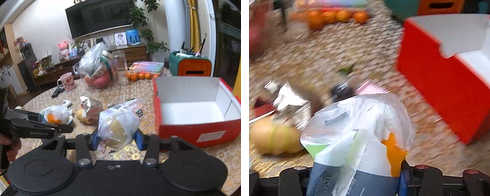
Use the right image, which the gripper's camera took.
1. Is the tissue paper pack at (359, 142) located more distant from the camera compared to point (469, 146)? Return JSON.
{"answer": false}
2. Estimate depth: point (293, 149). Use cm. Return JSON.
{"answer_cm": 26.6}
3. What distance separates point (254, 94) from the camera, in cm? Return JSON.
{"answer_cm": 34.8}
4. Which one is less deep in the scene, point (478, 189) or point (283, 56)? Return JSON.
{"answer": "point (478, 189)"}
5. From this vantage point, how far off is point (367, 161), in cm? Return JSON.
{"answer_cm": 9.8}
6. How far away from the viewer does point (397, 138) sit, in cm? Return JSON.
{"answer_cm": 10.9}
